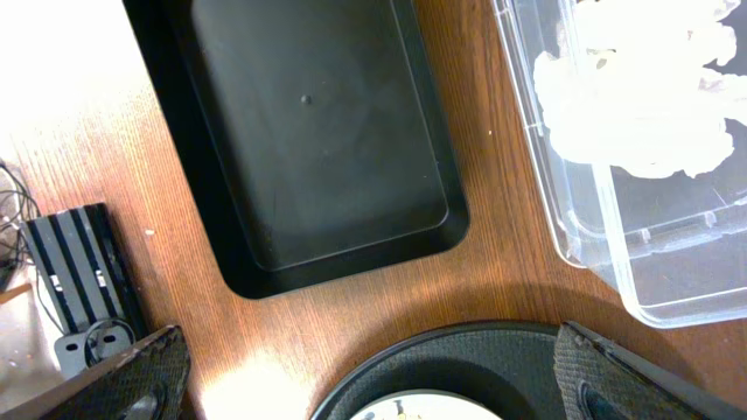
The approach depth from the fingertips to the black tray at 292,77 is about 9 inches.
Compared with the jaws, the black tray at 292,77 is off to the left.
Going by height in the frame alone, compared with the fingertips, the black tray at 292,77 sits higher.
